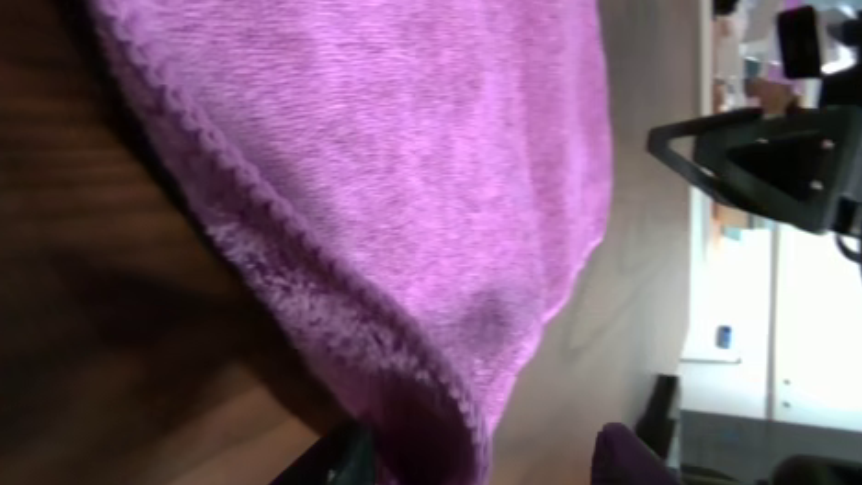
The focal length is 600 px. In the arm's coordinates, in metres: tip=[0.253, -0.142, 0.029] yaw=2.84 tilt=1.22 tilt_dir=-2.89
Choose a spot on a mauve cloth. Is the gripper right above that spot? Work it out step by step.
Mauve cloth: at (357, 61)
Where the gripper would land: (260, 421)
Error right in the image ≈ 0.013 m
Error up in the image ≈ 0.072 m
Image right, in the arm's axes = (cos(yaw), sin(yaw)) = (cos(2.84), sin(2.84)) = (-0.955, 0.297)
Image up, in the arm's axes = (-sin(yaw), cos(yaw)) = (-0.297, -0.955)
Move = error right * image right + error up * image up = 0.013 * (-0.955, 0.297) + 0.072 * (-0.297, -0.955) = (-0.034, -0.065) m
New position = tip + move = (0.253, -0.142) + (-0.034, -0.065) = (0.219, -0.207) m
Distance to move = sqrt((-0.034)^2 + (-0.065)^2) = 0.073 m
Lined up (within 0.02 m)? 0.073 >= 0.02, so no
